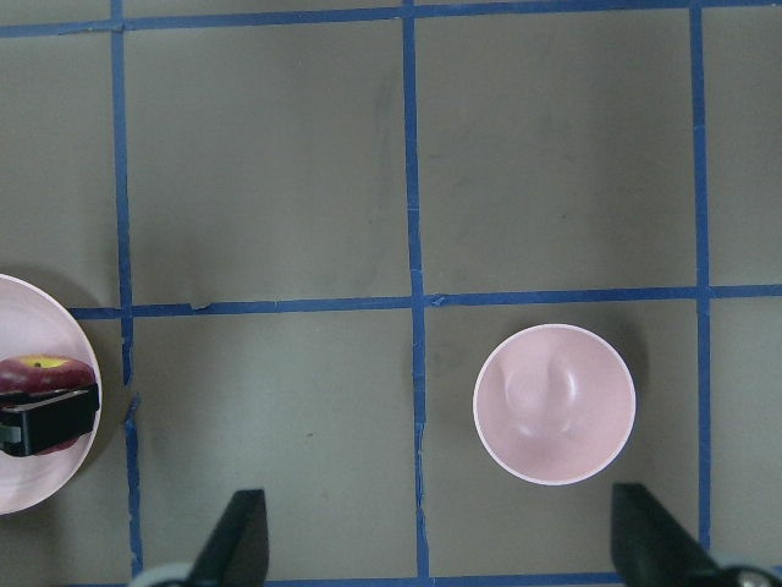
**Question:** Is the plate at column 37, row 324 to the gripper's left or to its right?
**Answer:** left

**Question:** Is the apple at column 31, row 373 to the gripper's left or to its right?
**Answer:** left

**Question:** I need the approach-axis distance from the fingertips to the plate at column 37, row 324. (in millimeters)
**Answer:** 305 millimeters

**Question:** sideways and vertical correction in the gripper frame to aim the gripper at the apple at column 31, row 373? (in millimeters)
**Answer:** 275 millimeters left and 24 millimeters down

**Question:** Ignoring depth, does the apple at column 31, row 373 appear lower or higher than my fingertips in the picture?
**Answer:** higher

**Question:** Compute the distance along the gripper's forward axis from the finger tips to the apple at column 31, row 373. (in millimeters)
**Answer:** 242 millimeters

